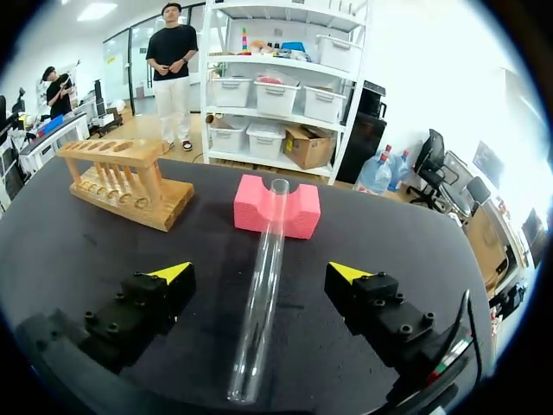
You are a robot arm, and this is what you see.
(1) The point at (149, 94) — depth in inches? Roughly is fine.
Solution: 130 inches
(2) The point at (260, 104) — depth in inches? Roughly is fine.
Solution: 44 inches
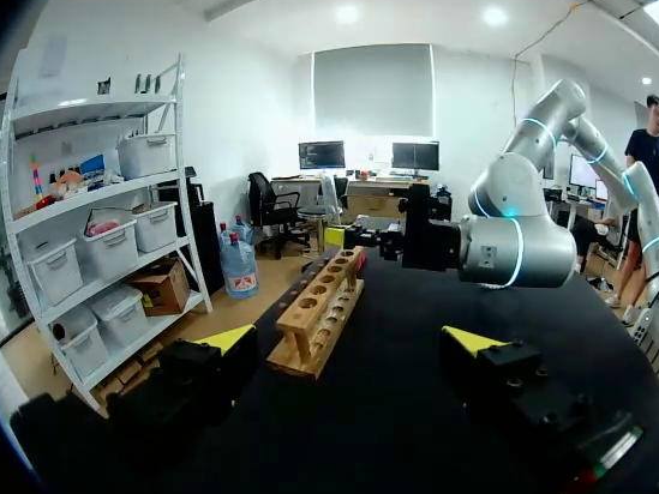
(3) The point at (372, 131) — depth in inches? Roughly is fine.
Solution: 103 inches
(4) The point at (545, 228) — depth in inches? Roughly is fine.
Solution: 10 inches
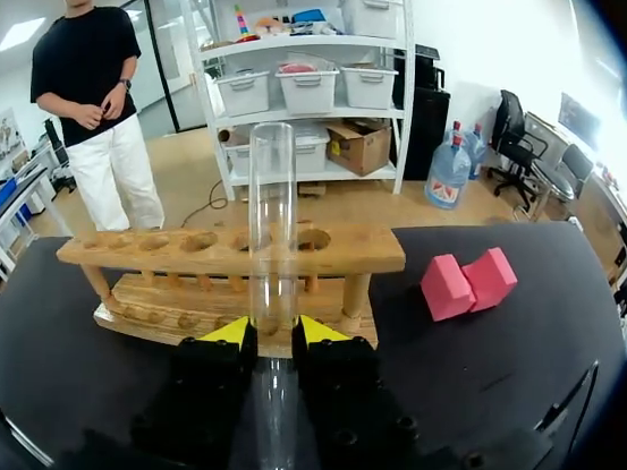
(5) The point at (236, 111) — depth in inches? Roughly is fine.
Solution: 45 inches
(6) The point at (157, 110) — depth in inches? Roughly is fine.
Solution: 102 inches
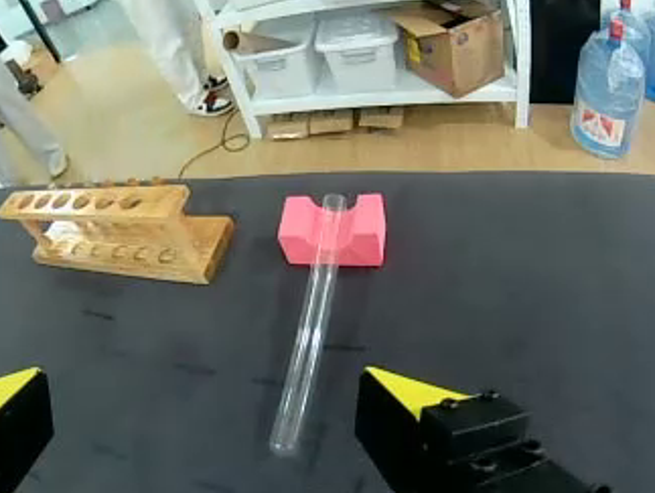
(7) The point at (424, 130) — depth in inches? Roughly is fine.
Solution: 64 inches
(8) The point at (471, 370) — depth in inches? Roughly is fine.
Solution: 11 inches
